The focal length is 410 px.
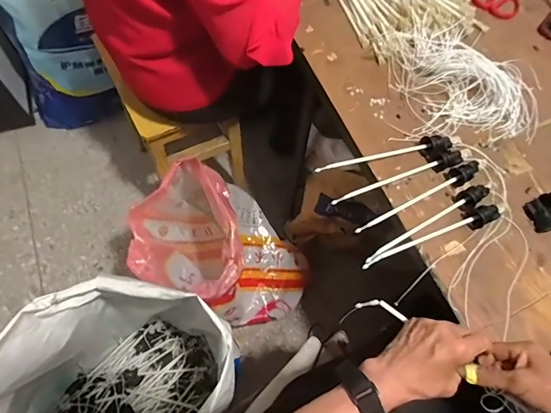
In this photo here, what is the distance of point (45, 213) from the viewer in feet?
4.09

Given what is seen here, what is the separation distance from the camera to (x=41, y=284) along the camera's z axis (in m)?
1.16

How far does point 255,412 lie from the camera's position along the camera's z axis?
0.62m

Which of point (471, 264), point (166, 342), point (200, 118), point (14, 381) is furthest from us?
point (166, 342)

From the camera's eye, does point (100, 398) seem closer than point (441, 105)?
No

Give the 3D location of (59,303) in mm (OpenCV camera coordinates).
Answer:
(-352, 158, 661)

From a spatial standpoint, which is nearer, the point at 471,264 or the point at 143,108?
the point at 471,264

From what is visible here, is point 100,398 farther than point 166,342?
No

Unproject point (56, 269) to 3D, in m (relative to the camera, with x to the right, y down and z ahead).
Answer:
(-0.635, 0.184, 1.174)

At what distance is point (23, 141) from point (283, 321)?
1033 millimetres

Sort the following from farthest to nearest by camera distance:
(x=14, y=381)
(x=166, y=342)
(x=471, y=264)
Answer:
(x=166, y=342), (x=14, y=381), (x=471, y=264)

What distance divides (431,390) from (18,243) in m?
1.22

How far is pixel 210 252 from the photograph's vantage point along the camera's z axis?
102.4 cm

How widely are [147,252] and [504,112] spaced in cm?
70.7

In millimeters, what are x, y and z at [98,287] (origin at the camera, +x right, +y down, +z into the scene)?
(-287, 131, 659)

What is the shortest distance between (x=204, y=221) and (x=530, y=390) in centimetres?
76.9

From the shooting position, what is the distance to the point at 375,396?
1.296 feet

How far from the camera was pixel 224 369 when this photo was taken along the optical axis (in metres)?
0.62

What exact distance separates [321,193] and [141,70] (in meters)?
0.47

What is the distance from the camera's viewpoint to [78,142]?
1341 millimetres

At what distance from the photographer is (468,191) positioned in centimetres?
58.6

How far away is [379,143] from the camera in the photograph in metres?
0.63

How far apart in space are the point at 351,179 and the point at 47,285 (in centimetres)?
90.8
